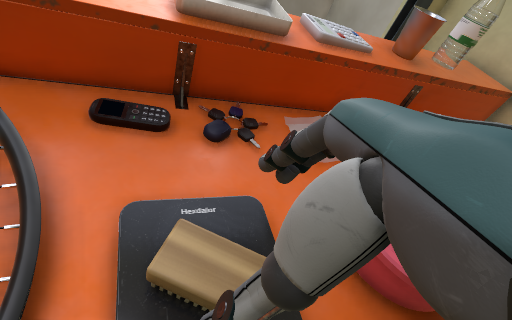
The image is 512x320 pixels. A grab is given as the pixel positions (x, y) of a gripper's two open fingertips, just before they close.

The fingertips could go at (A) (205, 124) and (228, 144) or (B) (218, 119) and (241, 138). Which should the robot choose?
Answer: A

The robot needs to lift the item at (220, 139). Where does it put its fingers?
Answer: [[204, 122], [232, 145]]

